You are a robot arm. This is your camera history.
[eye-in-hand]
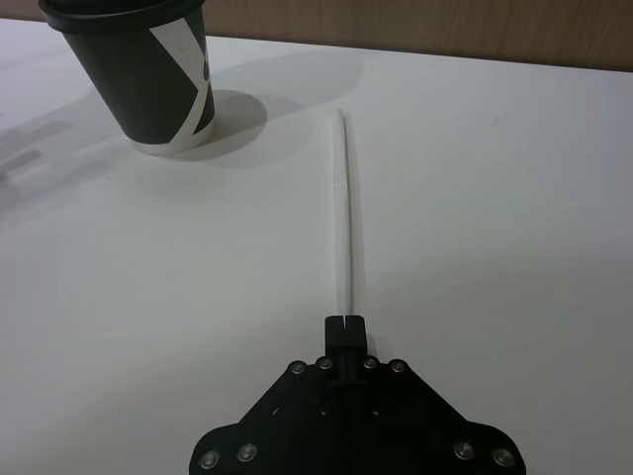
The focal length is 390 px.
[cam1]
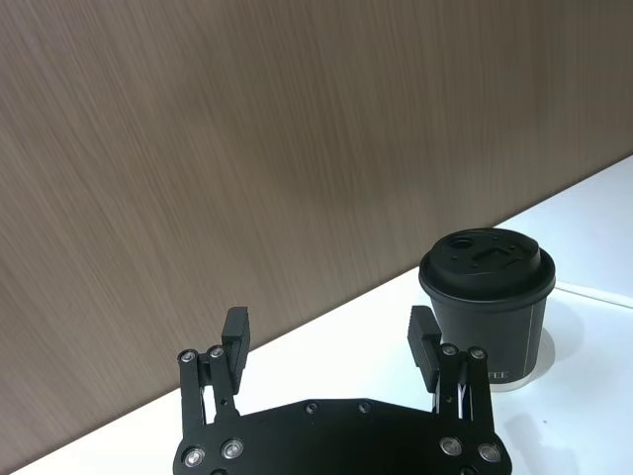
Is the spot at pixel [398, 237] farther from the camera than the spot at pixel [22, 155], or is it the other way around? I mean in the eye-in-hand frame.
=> The spot at pixel [22, 155] is further away.
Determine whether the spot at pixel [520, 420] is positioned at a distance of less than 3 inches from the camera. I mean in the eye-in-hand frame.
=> No
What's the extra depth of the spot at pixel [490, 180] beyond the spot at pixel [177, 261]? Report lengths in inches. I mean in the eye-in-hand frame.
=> Around 1.4 inches, I think.
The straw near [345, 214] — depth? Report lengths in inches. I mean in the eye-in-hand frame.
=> Looks like 9.1 inches.
